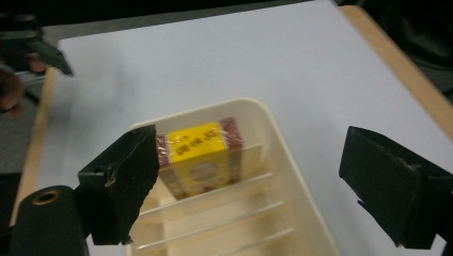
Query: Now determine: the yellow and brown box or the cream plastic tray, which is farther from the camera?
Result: the cream plastic tray
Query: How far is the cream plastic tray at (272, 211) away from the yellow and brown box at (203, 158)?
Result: 11.1 centimetres
